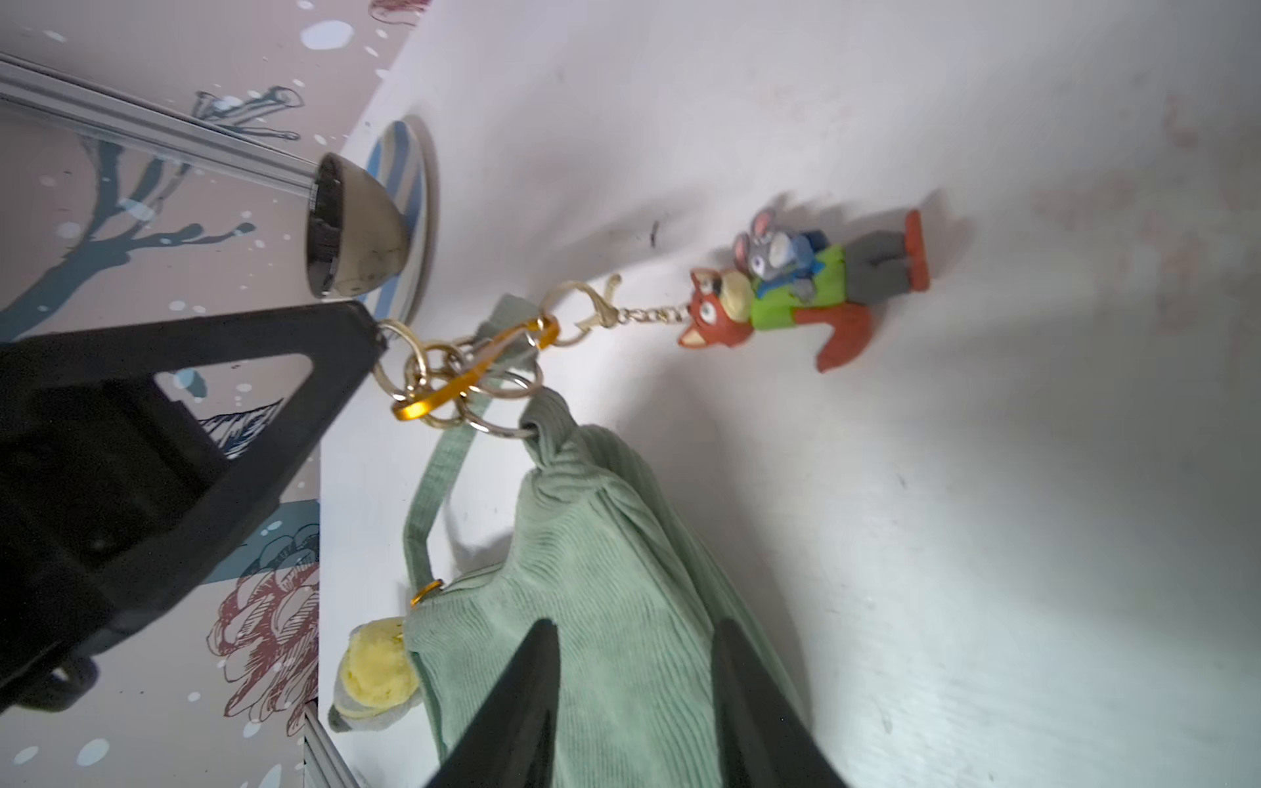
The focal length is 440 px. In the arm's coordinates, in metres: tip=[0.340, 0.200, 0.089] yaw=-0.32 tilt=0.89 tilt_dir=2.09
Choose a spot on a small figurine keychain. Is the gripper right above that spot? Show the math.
Small figurine keychain: at (795, 280)
Spot straight below the gripper: (795, 560)
Error right in the image ≈ 0.010 m
Error up in the image ≈ 0.087 m
Image right, in the arm's axes = (cos(yaw), sin(yaw)) = (cos(-0.32), sin(-0.32)) = (0.949, -0.315)
Image up, in the arm's axes = (-sin(yaw), cos(yaw)) = (0.315, 0.949)
Move = error right × image right + error up × image up = 0.010 × (0.949, -0.315) + 0.087 × (0.315, 0.949) = (0.037, 0.079) m
New position = tip + move = (0.340, 0.200) + (0.037, 0.079) = (0.377, 0.279) m
Length of the move = √(0.037² + 0.079²) = 0.087 m
Lined up (within 0.02 m)? 0.087 ≥ 0.02, so no
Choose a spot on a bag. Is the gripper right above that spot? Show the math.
Bag: at (606, 567)
Spot straight below the gripper: (795, 560)
Error right in the image ≈ -0.059 m
Error up in the image ≈ -0.007 m
Image right, in the arm's axes = (cos(yaw), sin(yaw)) = (cos(-0.32), sin(-0.32)) = (0.949, -0.315)
Image up, in the arm's axes = (-sin(yaw), cos(yaw)) = (0.315, 0.949)
Move = error right × image right + error up × image up = -0.059 × (0.949, -0.315) + (-0.007) × (0.315, 0.949) = (-0.058, 0.012) m
New position = tip + move = (0.340, 0.200) + (-0.058, 0.012) = (0.282, 0.212) m
Length of the move = √((-0.058)² + 0.012²) = 0.059 m
Lined up (within 0.02 m)? 0.059 ≥ 0.02, so no
